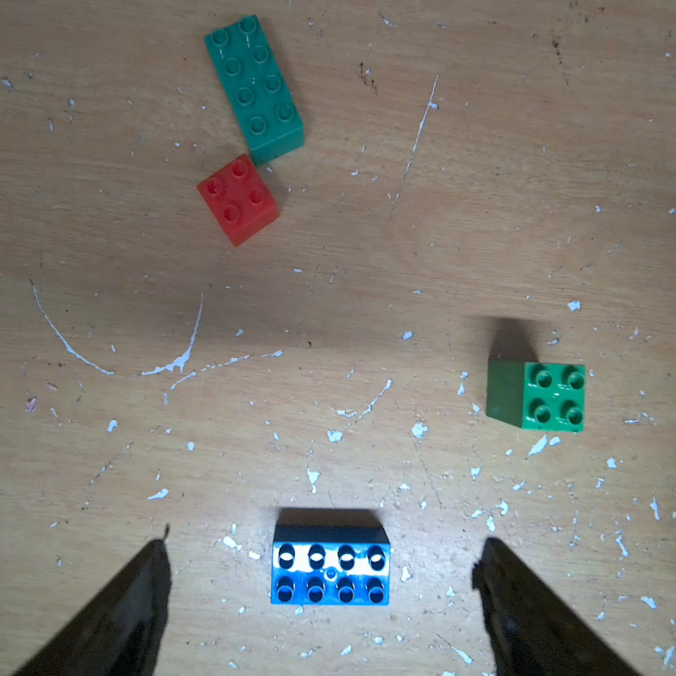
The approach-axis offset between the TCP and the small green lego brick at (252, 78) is 7 in.
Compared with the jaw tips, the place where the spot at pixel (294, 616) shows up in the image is lower.
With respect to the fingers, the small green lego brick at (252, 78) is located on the left.
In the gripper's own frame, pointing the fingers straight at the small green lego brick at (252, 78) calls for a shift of 1 in to the left and 5 in up.
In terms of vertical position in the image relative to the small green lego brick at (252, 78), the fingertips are further down.
